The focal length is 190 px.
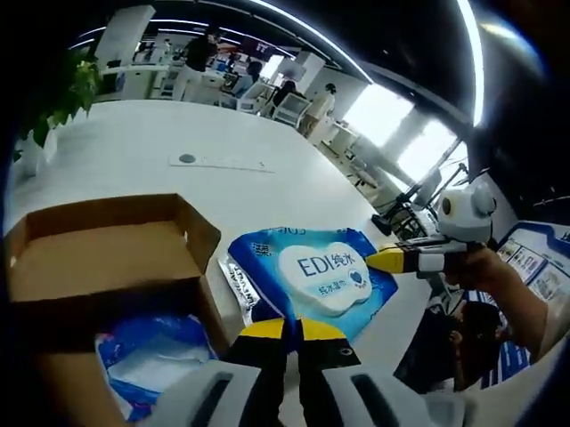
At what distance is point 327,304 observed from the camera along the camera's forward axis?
0.133m

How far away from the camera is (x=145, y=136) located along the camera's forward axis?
334 mm

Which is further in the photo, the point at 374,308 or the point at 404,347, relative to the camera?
the point at 404,347

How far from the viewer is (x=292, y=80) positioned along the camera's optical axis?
261.0 centimetres

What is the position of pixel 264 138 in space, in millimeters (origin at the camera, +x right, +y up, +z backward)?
(-115, 373, -675)

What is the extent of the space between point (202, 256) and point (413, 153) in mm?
4482

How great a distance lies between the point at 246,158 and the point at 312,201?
22.1 centimetres

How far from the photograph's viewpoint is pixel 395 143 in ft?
11.378

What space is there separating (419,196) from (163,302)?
985mm

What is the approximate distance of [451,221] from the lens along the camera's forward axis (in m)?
0.178

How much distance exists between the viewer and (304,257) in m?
0.157

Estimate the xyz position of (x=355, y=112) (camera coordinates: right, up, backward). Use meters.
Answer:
(1.585, 3.060, -3.905)

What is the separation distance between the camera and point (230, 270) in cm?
24.8

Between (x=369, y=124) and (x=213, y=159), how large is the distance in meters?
4.626

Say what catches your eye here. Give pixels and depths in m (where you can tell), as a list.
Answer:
- open cardboard shoe box [107, 248]
- blue wipes pack [316, 271]: 0.152 m

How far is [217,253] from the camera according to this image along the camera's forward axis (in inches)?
10.14

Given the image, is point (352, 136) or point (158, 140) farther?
point (352, 136)

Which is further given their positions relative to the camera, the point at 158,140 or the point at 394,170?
the point at 394,170
